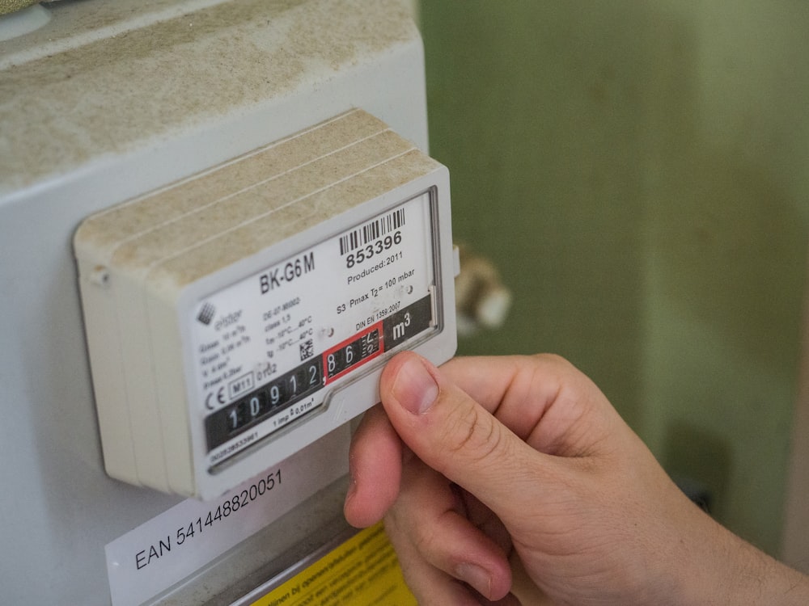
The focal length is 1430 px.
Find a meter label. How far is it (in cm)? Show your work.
Pixel: (310, 326)
Endpoints: (193, 415), (431, 231)
Span in the image = sqrt((431 - 193)^2 + (415 - 231)^2) = 301 px
True span ≈ 9.2 cm
Distance = focal length * true span / span in the image = 1430 * 9.2 / 301 = 43.7 cm
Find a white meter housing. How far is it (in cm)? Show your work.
Pixel: (262, 300)
Endpoints: (100, 430), (440, 165)
Span in the image = sqrt((440 - 100)^2 + (430 - 165)^2) = 431 px
True span ≈ 13.0 cm
Distance = focal length * true span / span in the image = 1430 * 13.0 / 431 = 43.1 cm
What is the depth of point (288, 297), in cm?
42.9
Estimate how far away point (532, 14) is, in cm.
65.8
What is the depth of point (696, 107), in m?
0.614
